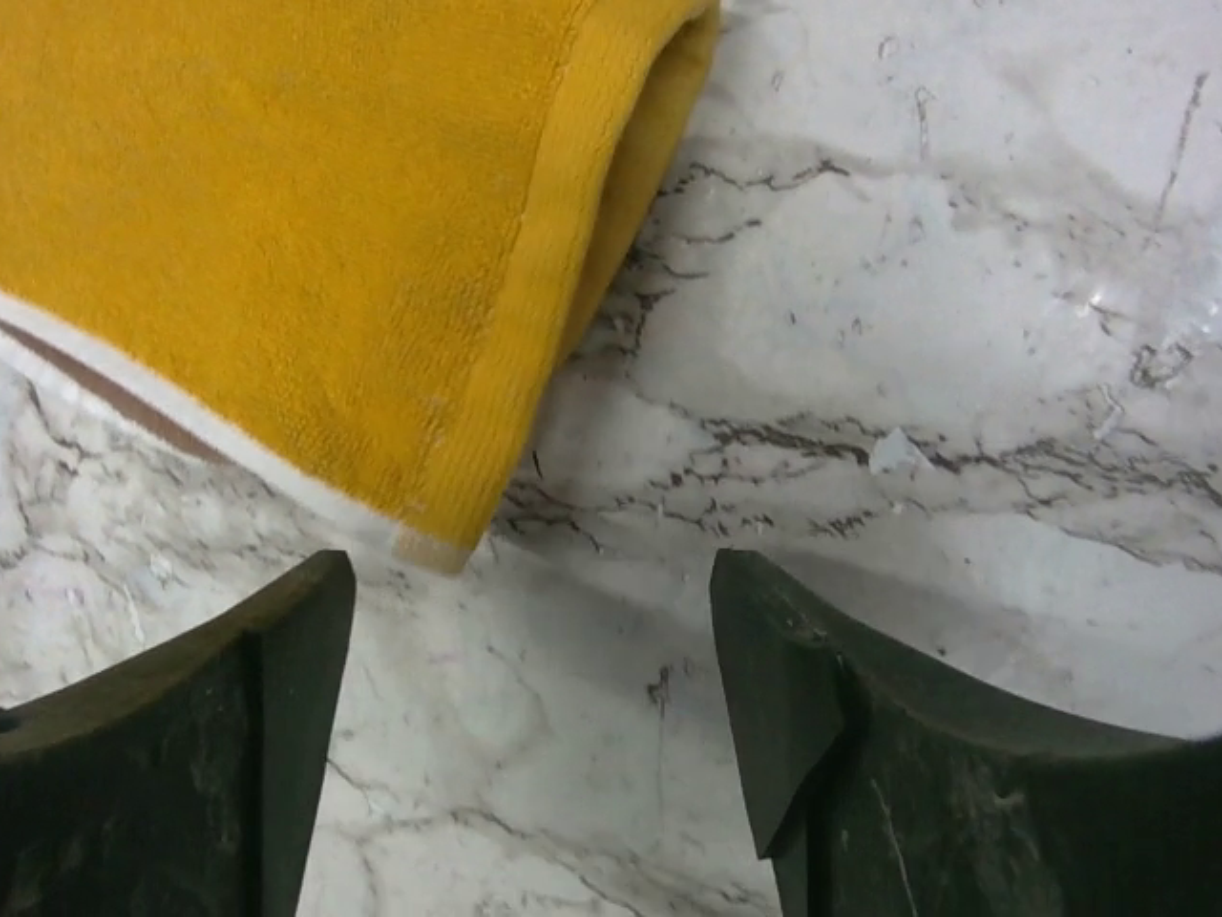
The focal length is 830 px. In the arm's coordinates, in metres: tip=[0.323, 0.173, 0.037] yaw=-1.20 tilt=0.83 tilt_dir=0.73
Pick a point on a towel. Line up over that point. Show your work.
Towel: at (289, 205)
Spot straight below the gripper: (580, 540)
Gap right in the picture ≈ -0.058 m
Gap up in the picture ≈ 0.070 m
Picture right, in the arm's axes = (cos(yaw), sin(yaw)) = (cos(-1.20), sin(-1.20)) = (0.362, -0.932)
Picture up, in the arm's axes = (-sin(yaw), cos(yaw)) = (0.932, 0.362)
Move = gap right × picture right + gap up × picture up = -0.058 × (0.362, -0.932) + 0.070 × (0.932, 0.362) = (0.044, 0.079) m
Goal = tip + move = (0.323, 0.173) + (0.044, 0.079) = (0.367, 0.252) m
Distance to move = √(0.044² + 0.079²) = 0.090 m
Lined up to begin with (within 0.02 m)? 0.090 ≥ 0.02, so no
